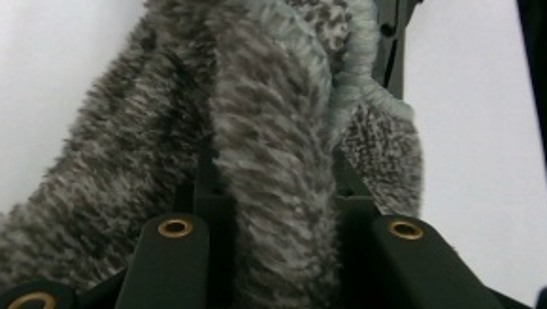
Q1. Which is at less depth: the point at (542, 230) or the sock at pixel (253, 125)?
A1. The sock at pixel (253, 125).

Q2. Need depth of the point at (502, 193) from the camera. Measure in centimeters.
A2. 17.0cm.

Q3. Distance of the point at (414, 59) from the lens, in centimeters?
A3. 18.1cm.

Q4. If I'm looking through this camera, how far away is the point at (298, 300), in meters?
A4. 0.074m.

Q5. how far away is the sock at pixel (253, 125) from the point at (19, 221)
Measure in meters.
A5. 0.064m.

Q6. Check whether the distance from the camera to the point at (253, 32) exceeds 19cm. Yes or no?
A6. No.

